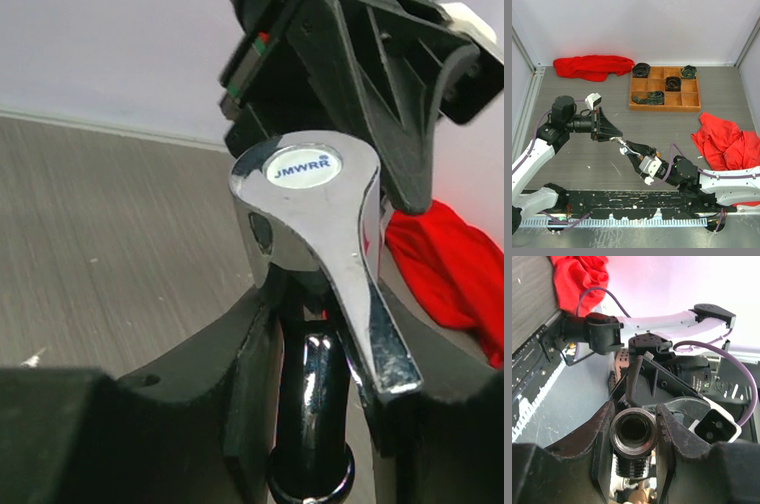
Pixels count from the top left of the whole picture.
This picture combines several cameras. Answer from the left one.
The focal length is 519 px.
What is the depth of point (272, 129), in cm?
19.6
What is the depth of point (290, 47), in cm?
18.4
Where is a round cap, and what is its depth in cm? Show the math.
Position in the image: (306, 170)
Opposite edges: (264, 170), (341, 165)
Apparent size = √((341 − 264)² + (170 − 165)²) = 77 px
Physical size ≈ 1.6 cm
Distance from the camera = focal length × physical size ÷ apparent size = 519 × 1.6 ÷ 77 = 10.8 cm
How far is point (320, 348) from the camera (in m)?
0.108
